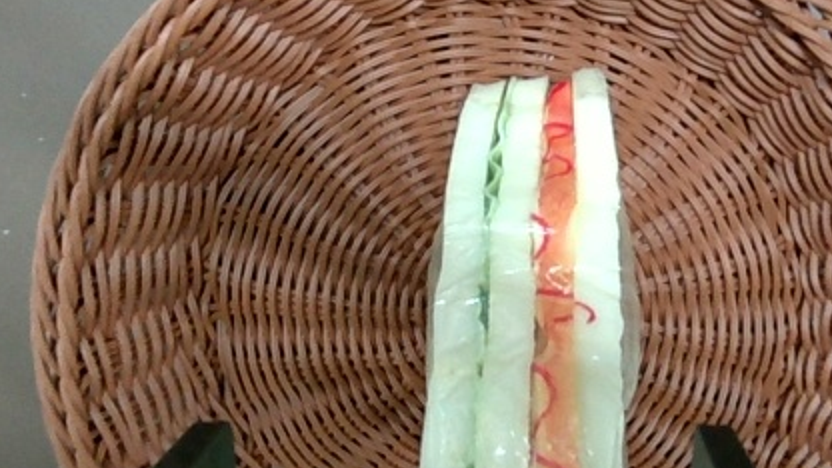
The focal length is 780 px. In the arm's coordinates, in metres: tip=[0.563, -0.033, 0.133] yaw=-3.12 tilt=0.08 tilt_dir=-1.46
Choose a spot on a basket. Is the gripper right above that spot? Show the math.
Basket: pixel (245, 193)
Going straight down, the gripper lands at: (476, 403)
Offset right in the image: about -0.090 m
Offset up in the image: about 0.041 m
Image right, in the arm's axes = (cos(yaw), sin(yaw)) = (cos(-3.12), sin(-3.12)) = (-1.000, -0.022)
Image up, in the arm's axes = (-sin(yaw), cos(yaw)) = (0.022, -1.000)
Move = offset right * image right + offset up * image up = -0.090 * (-1.000, -0.022) + 0.041 * (0.022, -1.000) = (0.091, -0.039) m
New position = tip + move = (0.563, -0.033) + (0.091, -0.039) = (0.654, -0.072) m
Distance to move = sqrt(0.091^2 + (-0.039)^2) = 0.099 m
Lined up (within 0.02 m)? 0.099 >= 0.02, so no
